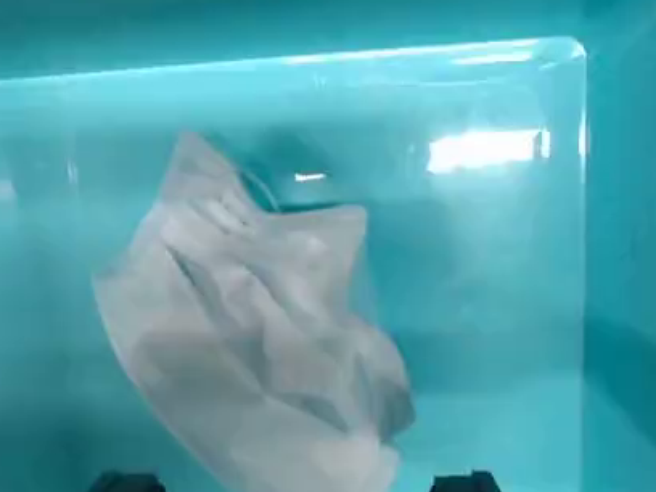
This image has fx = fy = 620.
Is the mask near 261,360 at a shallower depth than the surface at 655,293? no
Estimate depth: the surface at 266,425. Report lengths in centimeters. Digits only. 25.2
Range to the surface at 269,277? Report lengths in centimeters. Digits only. 26.2
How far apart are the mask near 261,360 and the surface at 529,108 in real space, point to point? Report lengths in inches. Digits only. 5.9
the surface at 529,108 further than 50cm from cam no
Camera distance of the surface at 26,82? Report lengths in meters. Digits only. 0.270
